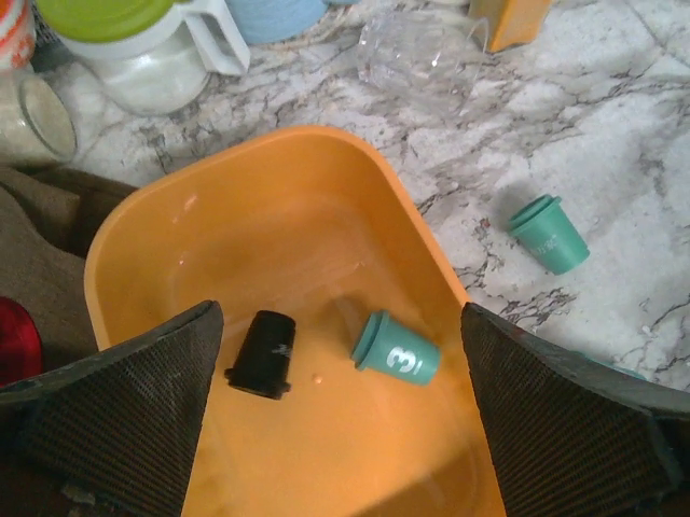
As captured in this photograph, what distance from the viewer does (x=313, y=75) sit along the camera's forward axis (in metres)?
0.319

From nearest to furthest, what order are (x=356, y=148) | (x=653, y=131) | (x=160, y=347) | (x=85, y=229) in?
1. (x=160, y=347)
2. (x=356, y=148)
3. (x=85, y=229)
4. (x=653, y=131)

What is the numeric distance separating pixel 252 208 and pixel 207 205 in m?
0.030

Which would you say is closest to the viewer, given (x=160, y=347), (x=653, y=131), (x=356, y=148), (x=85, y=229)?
(x=160, y=347)

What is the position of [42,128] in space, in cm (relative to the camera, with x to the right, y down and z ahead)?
(-19.2, -8.4, 26.6)

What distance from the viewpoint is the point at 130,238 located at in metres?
0.225

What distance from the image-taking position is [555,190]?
283mm

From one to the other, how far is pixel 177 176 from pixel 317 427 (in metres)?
0.157

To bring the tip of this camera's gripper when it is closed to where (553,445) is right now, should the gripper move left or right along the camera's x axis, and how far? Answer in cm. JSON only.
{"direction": "right", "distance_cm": 4.7}

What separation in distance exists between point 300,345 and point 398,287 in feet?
0.223

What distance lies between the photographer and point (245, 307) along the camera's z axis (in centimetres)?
25.9

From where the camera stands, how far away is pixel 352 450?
9.20 inches

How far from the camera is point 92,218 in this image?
0.824 ft

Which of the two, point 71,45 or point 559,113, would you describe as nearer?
point 71,45

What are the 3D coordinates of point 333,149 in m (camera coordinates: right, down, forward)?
(-0.006, -0.061, 0.232)

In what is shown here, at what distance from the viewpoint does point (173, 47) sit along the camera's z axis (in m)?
0.273

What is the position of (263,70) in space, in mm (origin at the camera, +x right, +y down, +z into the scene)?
(-62, -145, 322)

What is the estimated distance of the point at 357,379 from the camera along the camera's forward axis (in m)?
0.244

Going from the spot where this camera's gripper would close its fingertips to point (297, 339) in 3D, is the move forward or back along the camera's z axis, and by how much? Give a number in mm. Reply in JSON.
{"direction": "forward", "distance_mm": 102}

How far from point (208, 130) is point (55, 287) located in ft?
0.476

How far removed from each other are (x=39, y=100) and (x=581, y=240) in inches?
13.81

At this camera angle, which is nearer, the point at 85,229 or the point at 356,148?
the point at 356,148

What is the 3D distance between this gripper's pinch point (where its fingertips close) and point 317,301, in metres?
0.110

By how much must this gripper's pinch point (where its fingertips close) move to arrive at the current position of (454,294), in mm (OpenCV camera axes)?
(57, -2, 45)

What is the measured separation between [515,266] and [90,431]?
248 millimetres

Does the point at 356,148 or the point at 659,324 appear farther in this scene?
the point at 659,324

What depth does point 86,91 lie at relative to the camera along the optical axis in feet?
1.052
